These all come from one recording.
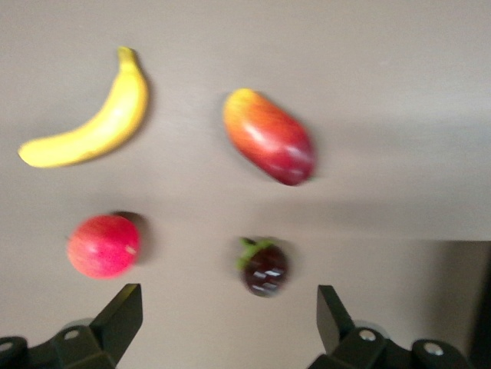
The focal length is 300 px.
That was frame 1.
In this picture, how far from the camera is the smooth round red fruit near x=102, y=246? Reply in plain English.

The smooth round red fruit near x=102, y=246 appears at a camera distance of 330 mm.

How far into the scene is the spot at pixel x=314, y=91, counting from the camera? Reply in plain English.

The spot at pixel x=314, y=91 lies at roughly 337 mm from the camera.

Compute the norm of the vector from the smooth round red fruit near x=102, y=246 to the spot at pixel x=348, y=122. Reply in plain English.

The Euclidean distance from the smooth round red fruit near x=102, y=246 to the spot at pixel x=348, y=122 measures 312 mm.

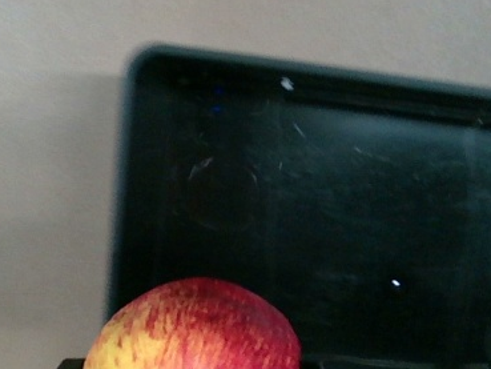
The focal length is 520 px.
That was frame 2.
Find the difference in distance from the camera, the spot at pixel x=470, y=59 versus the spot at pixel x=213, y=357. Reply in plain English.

Relative to the spot at pixel x=213, y=357, the spot at pixel x=470, y=59 is further back by 174 mm.

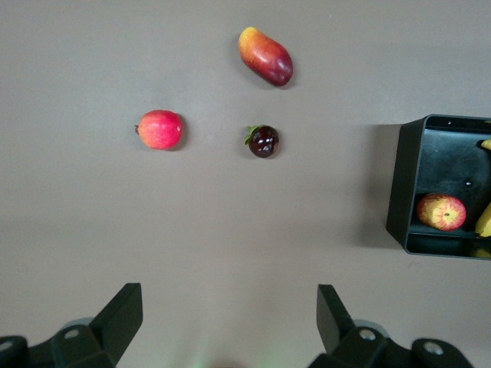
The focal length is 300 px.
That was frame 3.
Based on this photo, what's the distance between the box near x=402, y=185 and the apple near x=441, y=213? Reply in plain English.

The box near x=402, y=185 and the apple near x=441, y=213 are 85 mm apart.

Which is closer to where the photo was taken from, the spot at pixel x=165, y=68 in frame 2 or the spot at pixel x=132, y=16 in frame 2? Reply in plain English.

In the depth comparison of the spot at pixel x=165, y=68 in frame 2 and the spot at pixel x=132, y=16 in frame 2, the closer one is the spot at pixel x=165, y=68 in frame 2.

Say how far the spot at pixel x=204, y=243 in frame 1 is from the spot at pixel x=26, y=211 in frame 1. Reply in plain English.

Taking depth into account, the spot at pixel x=204, y=243 in frame 1 and the spot at pixel x=26, y=211 in frame 1 are 253 mm apart.

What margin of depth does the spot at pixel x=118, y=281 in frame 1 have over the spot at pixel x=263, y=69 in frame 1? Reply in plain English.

The camera's distance to the spot at pixel x=118, y=281 in frame 1 is greater than its distance to the spot at pixel x=263, y=69 in frame 1 by 77 mm.

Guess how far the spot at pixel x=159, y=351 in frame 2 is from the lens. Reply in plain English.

The scene depth at the spot at pixel x=159, y=351 in frame 2 is 129 mm.

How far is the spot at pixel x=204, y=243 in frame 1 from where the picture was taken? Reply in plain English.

Along the camera's viewing axis, the spot at pixel x=204, y=243 in frame 1 is 389 mm out.

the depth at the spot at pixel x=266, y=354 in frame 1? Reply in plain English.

The spot at pixel x=266, y=354 in frame 1 is at a depth of 415 mm.

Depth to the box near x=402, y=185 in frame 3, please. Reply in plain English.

Looking through the camera, the box near x=402, y=185 in frame 3 is about 546 mm away.

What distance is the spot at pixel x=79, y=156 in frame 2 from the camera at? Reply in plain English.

The spot at pixel x=79, y=156 in frame 2 sits 305 mm from the camera.

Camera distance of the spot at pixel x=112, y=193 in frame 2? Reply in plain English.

The estimated depth of the spot at pixel x=112, y=193 in frame 2 from the camera is 311 mm.

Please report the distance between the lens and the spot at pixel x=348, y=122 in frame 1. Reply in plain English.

The depth of the spot at pixel x=348, y=122 in frame 1 is 340 mm.

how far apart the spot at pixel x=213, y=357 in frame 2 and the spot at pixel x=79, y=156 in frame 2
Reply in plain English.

The Euclidean distance from the spot at pixel x=213, y=357 in frame 2 to the spot at pixel x=79, y=156 in frame 2 measures 208 mm.

